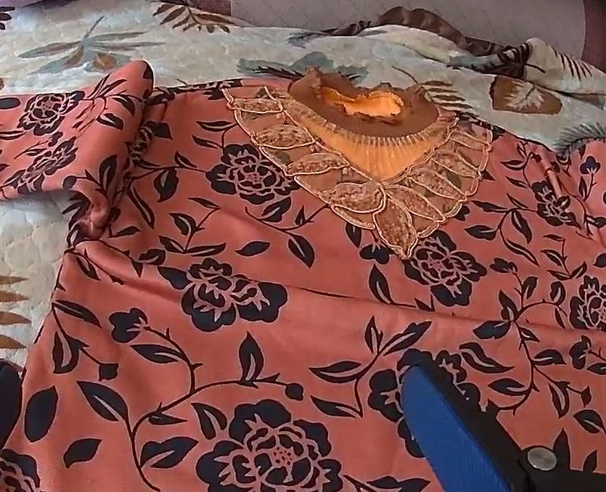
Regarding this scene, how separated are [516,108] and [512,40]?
15.4 cm

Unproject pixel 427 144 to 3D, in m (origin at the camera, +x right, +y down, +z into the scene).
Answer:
(0.124, -0.096, 0.415)

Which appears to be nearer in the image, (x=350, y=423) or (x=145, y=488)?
(x=145, y=488)

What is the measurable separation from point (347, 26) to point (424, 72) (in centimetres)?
14.8

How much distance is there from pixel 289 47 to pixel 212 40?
0.097 metres

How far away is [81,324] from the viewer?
234 mm

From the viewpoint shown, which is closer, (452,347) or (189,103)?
(452,347)

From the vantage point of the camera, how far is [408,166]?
0.395m

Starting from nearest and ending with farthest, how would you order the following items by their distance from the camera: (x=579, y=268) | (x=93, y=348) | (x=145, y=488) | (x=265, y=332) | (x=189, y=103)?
(x=145, y=488), (x=93, y=348), (x=265, y=332), (x=579, y=268), (x=189, y=103)

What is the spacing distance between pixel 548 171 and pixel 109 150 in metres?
0.422

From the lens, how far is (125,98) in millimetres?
318

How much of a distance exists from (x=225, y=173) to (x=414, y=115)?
213 millimetres

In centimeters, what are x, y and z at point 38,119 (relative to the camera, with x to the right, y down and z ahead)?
(-24.1, -12.0, 34.7)

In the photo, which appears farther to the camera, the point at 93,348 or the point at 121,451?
the point at 93,348

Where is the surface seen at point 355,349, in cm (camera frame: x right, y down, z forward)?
(3.3, 6.2, 26.3)

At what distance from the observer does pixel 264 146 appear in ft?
1.230

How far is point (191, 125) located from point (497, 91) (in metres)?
0.422

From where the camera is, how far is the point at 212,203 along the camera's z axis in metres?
0.324

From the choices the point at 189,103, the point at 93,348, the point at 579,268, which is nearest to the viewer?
the point at 93,348

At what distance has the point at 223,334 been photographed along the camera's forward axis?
0.255 meters

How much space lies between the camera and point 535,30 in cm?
58.9

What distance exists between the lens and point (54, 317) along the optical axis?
22.9 centimetres

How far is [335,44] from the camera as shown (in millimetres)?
546
